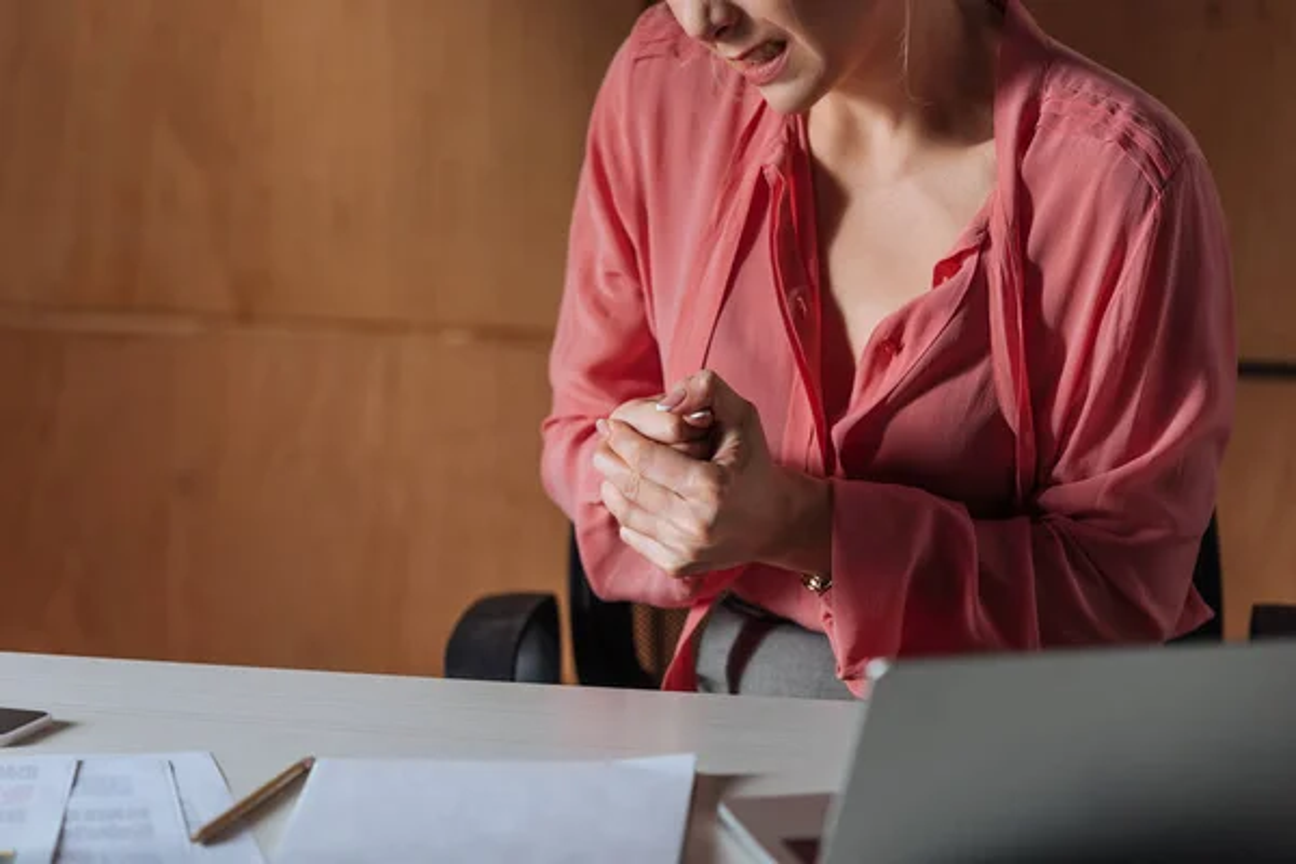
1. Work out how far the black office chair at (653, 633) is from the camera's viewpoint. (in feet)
approx. 5.6 ft
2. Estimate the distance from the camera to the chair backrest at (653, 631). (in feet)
approx. 5.6 ft
